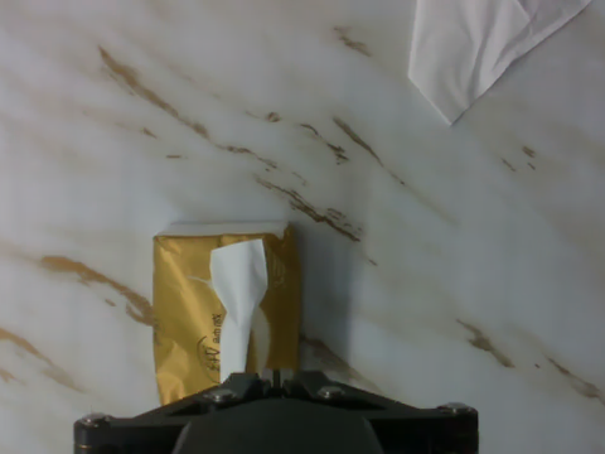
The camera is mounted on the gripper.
The distance between the lens and the spot at pixel (487,275) is 41.5 centimeters.
In camera coordinates, the spot at pixel (533,434) has a depth of 43.1 centimeters.
From where the picture was taken, the spot at pixel (24,399) is about 41.7 centimeters away.
The distance from the camera to the spot at pixel (177,46) is 38.9 centimeters.
